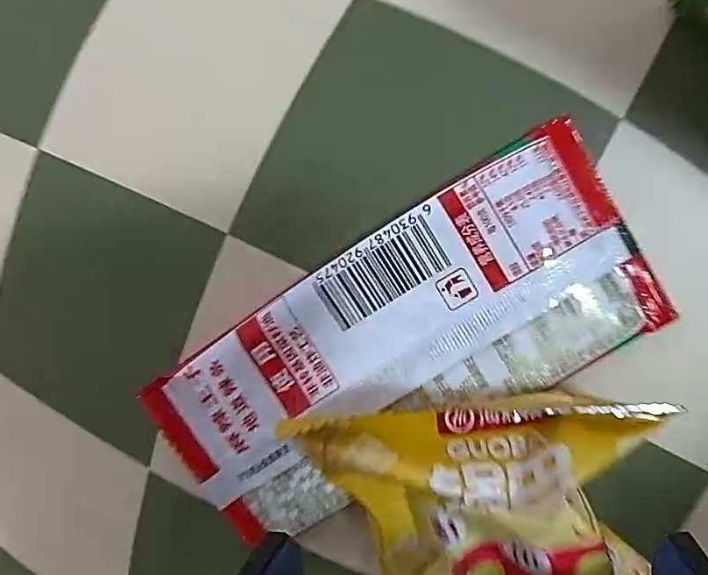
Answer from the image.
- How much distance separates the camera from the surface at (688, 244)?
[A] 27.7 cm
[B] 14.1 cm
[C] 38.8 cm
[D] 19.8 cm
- B
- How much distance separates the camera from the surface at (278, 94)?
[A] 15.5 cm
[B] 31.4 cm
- A
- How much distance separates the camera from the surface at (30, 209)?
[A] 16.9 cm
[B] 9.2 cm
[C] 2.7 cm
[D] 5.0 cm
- A
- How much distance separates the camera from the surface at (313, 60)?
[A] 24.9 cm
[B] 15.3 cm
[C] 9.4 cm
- B
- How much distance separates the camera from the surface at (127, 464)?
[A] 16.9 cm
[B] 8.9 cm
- A
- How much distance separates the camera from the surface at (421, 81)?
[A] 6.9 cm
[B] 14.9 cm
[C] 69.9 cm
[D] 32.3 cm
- B
